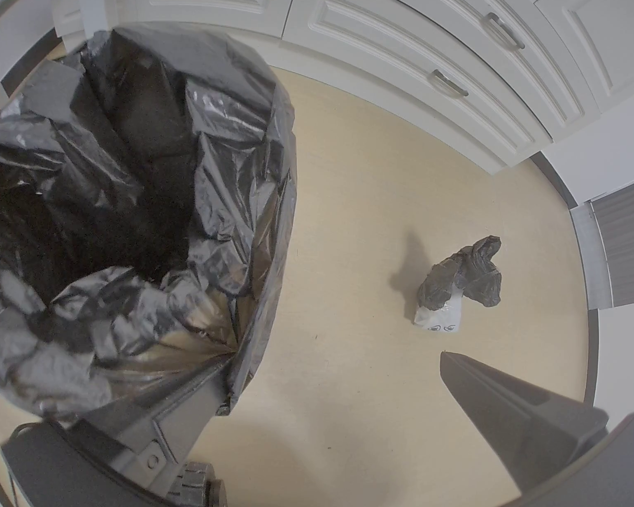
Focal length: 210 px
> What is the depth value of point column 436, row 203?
Roughly 18.3in from the viewpoint.
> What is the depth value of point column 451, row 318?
Roughly 12.6in from the viewpoint.
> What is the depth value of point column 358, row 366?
Roughly 12.4in from the viewpoint.
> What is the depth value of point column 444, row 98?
Roughly 16.1in from the viewpoint.
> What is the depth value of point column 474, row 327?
Roughly 16.1in from the viewpoint.
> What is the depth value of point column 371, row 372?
Roughly 12.5in from the viewpoint.
